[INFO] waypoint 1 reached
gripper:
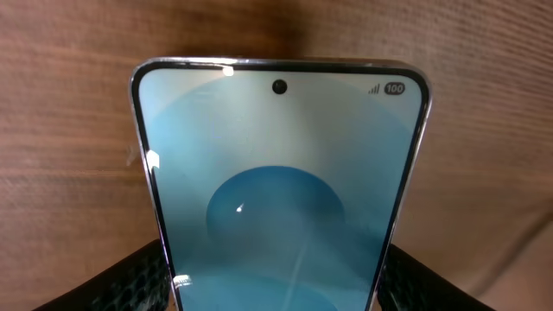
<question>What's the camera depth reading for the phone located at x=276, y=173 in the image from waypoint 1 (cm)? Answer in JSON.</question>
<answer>{"value_cm": 7.4}</answer>
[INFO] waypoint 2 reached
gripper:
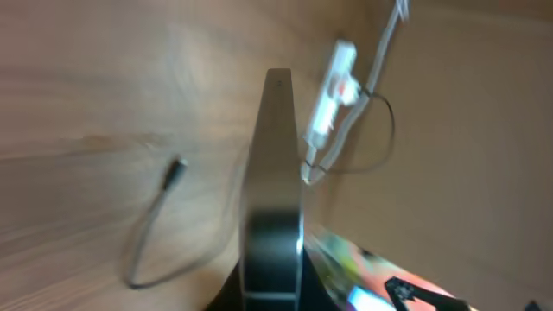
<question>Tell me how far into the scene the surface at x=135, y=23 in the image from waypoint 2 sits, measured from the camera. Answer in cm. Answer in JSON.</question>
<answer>{"value_cm": 21.3}</answer>
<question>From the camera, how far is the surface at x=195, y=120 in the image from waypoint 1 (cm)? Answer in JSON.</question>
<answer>{"value_cm": 6.7}</answer>
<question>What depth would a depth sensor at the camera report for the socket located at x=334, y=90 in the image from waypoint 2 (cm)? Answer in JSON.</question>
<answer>{"value_cm": 53.3}</answer>
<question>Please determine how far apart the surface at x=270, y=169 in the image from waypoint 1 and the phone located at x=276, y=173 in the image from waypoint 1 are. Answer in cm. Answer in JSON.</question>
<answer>{"value_cm": 0.2}</answer>
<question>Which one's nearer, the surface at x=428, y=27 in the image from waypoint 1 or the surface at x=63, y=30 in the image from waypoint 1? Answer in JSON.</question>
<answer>{"value": "surface at x=63, y=30 in the image from waypoint 1"}</answer>
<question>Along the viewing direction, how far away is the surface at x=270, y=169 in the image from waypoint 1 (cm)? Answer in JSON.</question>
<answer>{"value_cm": 7.4}</answer>
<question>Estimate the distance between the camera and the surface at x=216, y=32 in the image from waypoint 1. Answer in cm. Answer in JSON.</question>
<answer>{"value_cm": 7.6}</answer>
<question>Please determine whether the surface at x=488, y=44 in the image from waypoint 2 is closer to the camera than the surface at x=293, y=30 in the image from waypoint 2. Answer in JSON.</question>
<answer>{"value": false}</answer>
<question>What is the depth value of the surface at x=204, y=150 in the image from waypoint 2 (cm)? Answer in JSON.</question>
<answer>{"value_cm": 33.2}</answer>
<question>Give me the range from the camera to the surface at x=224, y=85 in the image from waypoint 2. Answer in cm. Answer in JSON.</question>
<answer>{"value_cm": 31.8}</answer>
